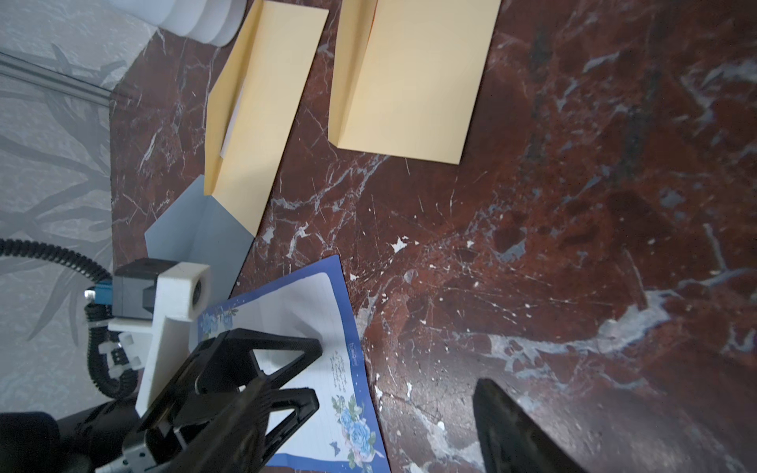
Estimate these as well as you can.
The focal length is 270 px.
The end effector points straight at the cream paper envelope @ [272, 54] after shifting 109 mm left and 125 mm up.
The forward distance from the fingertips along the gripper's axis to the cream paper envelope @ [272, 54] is 274 mm.
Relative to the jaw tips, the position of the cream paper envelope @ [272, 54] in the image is higher.
